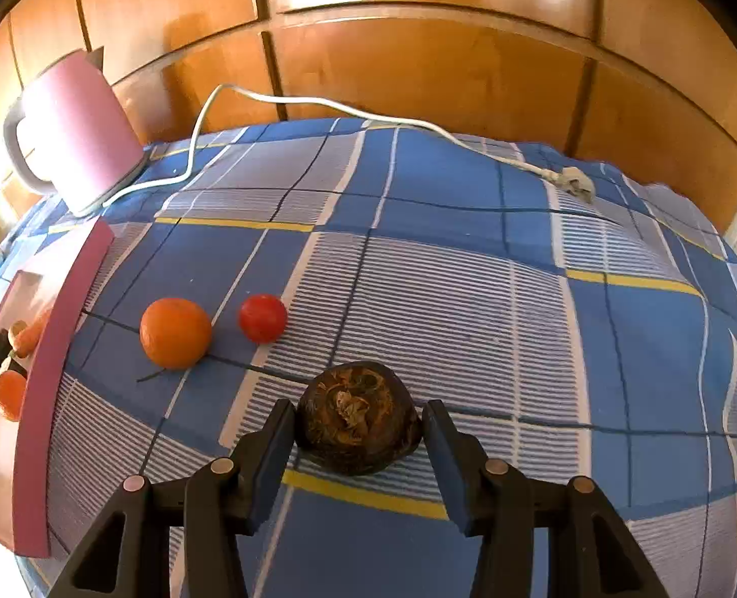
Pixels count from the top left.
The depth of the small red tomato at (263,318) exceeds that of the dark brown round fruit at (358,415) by 42 mm.
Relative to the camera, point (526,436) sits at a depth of 118 mm.
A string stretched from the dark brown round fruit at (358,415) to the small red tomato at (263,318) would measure 70 mm.
